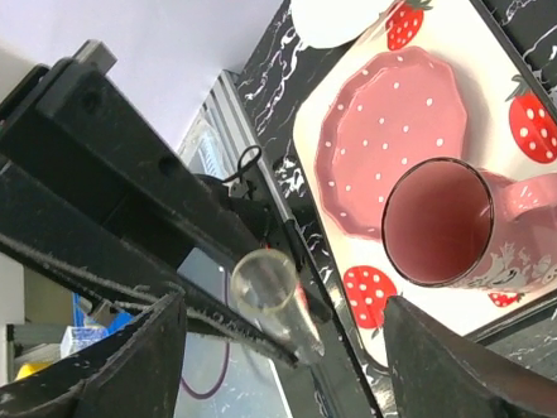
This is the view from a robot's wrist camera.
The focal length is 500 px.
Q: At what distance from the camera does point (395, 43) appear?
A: 53.3cm
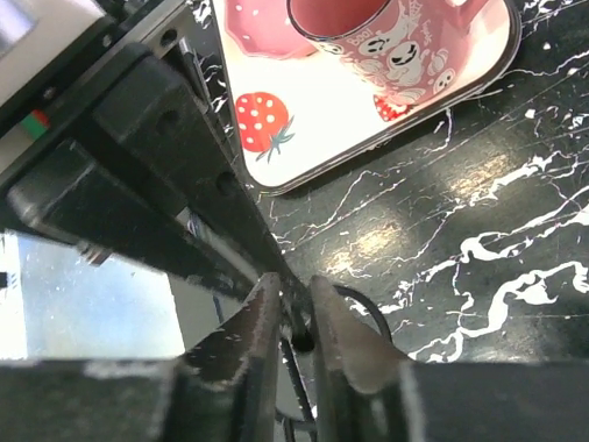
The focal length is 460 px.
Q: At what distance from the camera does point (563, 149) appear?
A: 29.8cm
